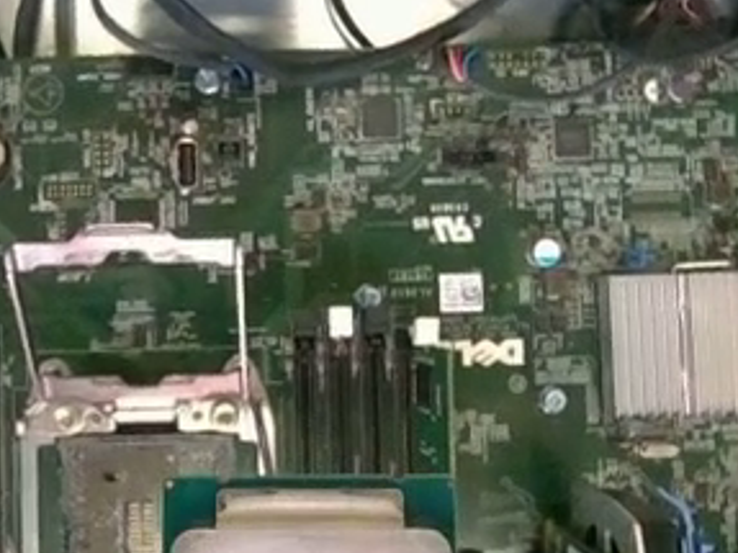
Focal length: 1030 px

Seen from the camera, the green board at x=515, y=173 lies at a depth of 31cm.
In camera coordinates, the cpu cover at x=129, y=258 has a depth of 30cm.
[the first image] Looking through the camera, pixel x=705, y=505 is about 32cm away.
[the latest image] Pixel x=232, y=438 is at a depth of 30cm.
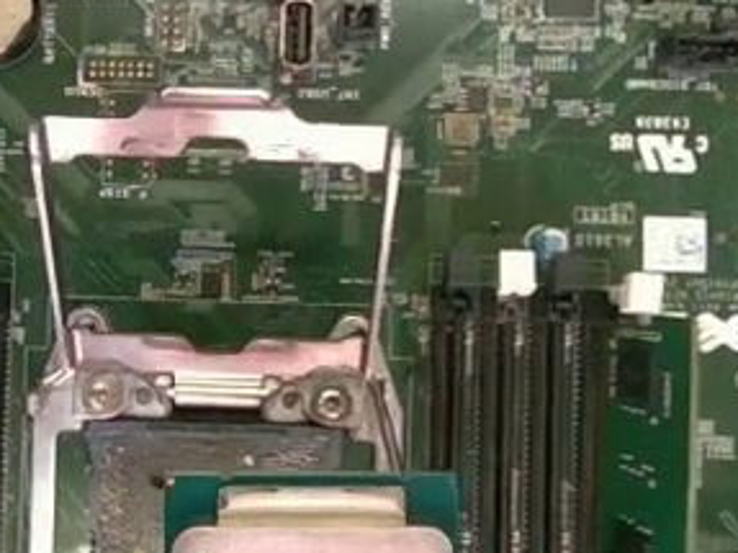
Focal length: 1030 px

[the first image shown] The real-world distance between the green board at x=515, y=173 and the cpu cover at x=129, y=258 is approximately 12cm.
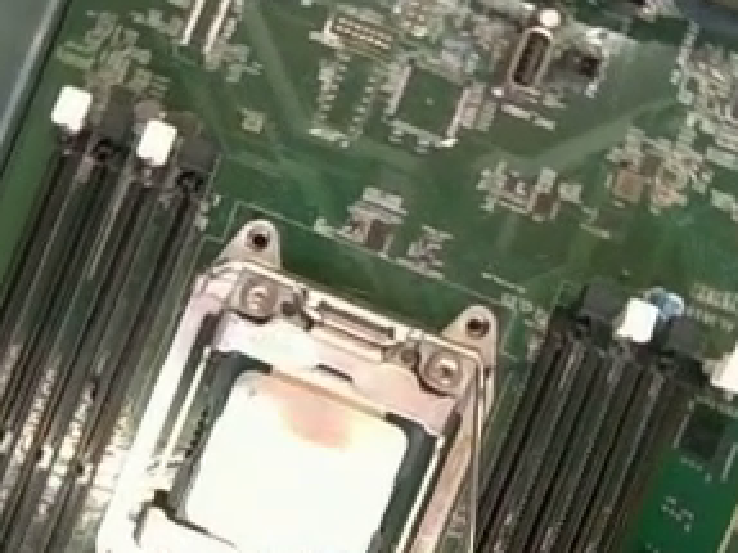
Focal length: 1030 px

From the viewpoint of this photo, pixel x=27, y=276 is 24cm away.
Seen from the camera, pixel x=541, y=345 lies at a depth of 25cm.
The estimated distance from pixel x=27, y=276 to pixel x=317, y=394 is 7cm.
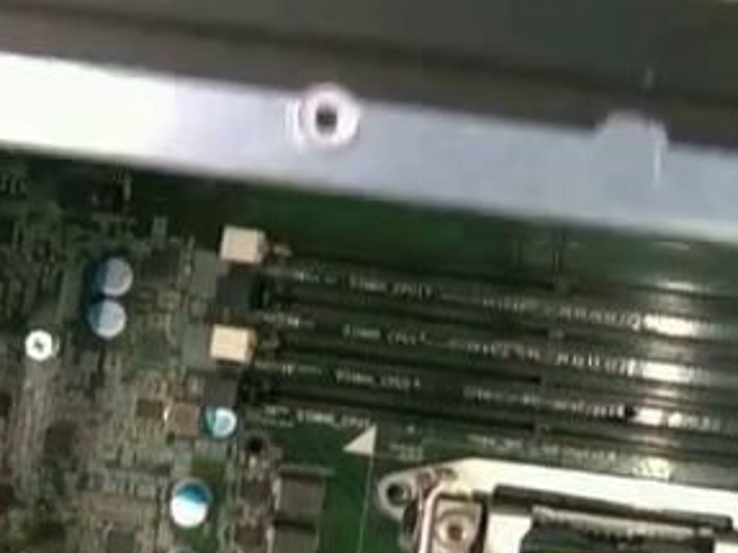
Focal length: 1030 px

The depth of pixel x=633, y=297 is 23cm.
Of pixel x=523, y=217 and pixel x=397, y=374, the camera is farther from pixel x=397, y=374.
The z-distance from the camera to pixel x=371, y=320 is 23cm.
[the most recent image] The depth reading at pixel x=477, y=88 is 8cm.
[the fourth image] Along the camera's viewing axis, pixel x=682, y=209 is 8cm out.
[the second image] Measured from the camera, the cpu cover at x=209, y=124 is 21cm away.
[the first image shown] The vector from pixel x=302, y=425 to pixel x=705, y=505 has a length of 12cm.
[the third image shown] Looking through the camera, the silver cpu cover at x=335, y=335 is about 24cm away.
